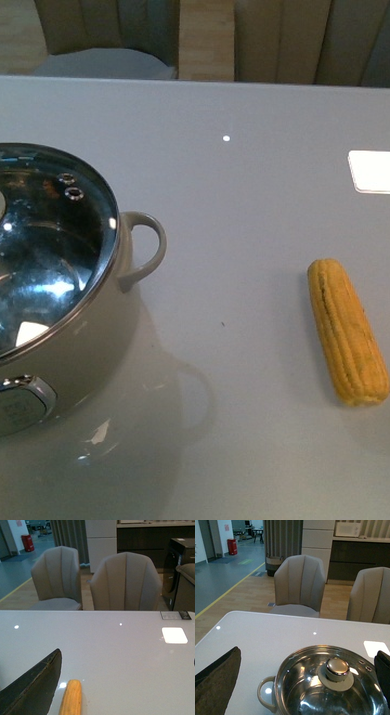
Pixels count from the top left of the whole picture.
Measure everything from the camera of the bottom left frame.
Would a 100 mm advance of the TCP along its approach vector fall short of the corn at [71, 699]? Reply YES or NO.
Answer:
YES
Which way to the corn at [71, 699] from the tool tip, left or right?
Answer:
Left, that's it.
